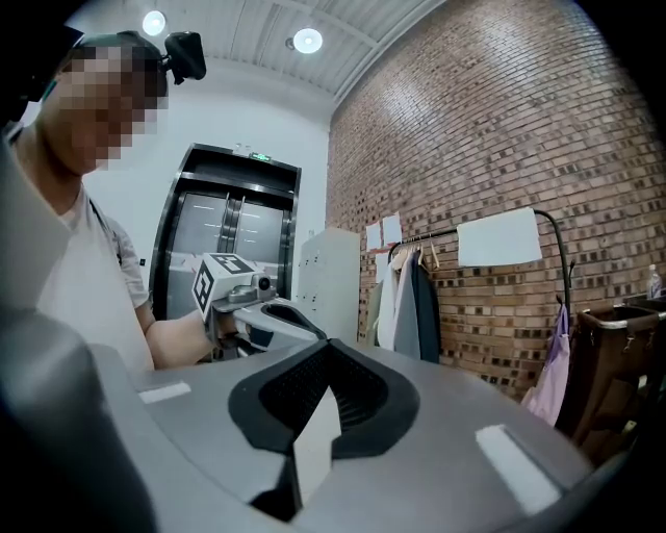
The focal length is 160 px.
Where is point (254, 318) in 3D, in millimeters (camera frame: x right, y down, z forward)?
(-84, 60, 155)

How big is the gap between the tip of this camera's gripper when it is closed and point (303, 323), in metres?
0.075

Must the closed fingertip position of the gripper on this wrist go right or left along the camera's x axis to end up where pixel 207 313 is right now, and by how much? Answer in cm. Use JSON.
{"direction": "left", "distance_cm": 14.5}

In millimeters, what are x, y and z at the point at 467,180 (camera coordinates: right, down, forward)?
(963, -582, 828)

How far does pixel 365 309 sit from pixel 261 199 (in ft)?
7.541

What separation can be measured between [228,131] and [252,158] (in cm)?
78.5

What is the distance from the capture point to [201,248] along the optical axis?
1852 millimetres

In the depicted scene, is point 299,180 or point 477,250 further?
point 299,180

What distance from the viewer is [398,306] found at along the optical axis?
0.772 metres

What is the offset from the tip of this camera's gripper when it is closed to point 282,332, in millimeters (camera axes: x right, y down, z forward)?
(-41, 16, 36)

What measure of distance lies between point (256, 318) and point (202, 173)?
298.7cm

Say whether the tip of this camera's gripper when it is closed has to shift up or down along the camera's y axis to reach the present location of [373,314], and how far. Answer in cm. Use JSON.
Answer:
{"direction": "down", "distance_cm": 34.4}

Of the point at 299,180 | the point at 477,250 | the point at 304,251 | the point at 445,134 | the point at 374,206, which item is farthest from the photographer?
the point at 299,180

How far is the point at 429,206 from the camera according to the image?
1.111 meters

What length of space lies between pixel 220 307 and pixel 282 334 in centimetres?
8.2

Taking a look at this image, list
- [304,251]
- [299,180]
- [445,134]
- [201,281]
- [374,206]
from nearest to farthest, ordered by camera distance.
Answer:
1. [201,281]
2. [445,134]
3. [374,206]
4. [304,251]
5. [299,180]

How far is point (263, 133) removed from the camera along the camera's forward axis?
2.287m

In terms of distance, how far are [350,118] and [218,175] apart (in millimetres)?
2595

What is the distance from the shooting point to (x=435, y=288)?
1.023 m

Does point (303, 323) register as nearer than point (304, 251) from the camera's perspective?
Yes

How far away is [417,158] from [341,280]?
4.698 feet

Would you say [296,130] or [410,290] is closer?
[410,290]

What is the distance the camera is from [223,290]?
0.546ft

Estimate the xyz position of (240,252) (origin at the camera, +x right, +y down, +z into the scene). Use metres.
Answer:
(-1.375, -0.153, 2.170)

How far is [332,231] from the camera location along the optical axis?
1.684 metres

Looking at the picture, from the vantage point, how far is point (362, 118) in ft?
6.601

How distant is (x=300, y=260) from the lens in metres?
2.299
